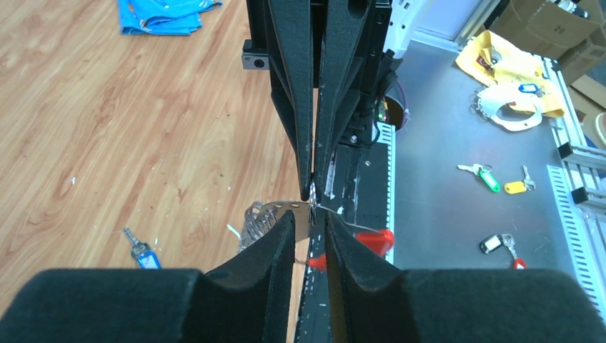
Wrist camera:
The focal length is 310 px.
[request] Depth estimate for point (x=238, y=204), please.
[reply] 18.5 inches.
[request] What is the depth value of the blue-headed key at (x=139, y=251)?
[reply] 16.2 inches.
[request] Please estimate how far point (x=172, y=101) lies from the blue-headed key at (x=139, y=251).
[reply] 10.3 inches.
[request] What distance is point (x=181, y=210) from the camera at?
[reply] 17.7 inches.
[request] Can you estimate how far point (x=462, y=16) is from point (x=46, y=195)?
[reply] 35.0 inches.
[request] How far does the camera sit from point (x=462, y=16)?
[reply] 28.6 inches.
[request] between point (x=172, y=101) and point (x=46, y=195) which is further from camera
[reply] Point (x=172, y=101).
